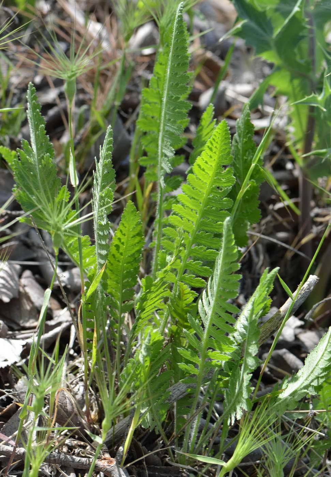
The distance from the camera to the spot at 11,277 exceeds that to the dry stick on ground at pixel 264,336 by 14.2 centimetres.
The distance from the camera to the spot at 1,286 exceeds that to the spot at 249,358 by 17.8 centimetres.
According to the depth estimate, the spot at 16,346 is 56.6 centimetres from the camera.
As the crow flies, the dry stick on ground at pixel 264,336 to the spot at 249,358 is 5.3 centimetres.
